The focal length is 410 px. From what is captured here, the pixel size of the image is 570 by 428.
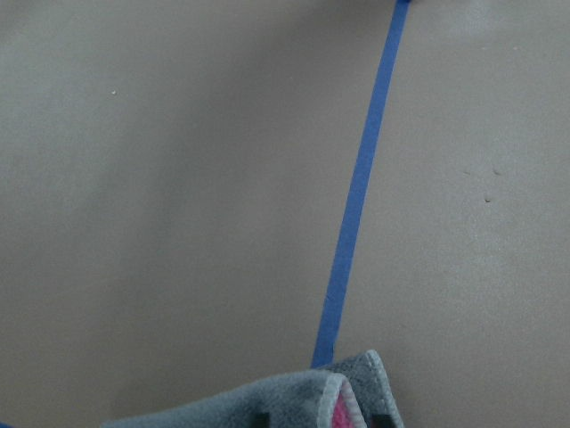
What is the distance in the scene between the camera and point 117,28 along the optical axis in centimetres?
33.8

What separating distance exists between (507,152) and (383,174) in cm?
7.9

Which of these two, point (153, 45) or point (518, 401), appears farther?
point (153, 45)

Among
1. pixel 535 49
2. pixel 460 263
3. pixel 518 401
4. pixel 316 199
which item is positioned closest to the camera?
pixel 518 401

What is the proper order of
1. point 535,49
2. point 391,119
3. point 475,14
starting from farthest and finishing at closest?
point 475,14 → point 535,49 → point 391,119

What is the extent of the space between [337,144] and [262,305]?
4.55 inches

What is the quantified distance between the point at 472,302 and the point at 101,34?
0.337m

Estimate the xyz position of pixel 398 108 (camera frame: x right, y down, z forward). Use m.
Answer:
(0.077, -0.071, 0.279)

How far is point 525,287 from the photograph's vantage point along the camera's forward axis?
0.712 ft

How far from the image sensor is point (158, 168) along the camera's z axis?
0.269 meters

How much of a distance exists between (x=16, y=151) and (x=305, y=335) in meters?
0.234

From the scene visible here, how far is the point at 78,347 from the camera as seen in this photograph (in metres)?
0.218

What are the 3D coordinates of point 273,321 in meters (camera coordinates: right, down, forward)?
(-0.006, 0.058, 0.217)

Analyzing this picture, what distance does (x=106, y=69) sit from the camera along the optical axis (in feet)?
1.035

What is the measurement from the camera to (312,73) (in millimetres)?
300

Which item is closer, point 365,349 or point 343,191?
point 365,349

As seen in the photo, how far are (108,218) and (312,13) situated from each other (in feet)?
0.730

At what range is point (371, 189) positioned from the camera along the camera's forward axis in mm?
251

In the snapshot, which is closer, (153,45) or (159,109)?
(159,109)

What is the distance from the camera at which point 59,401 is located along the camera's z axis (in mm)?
205

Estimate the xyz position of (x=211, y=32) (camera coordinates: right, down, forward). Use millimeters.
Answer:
(-59, -144, 328)

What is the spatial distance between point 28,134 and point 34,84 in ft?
0.164

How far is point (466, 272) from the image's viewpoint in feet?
0.732
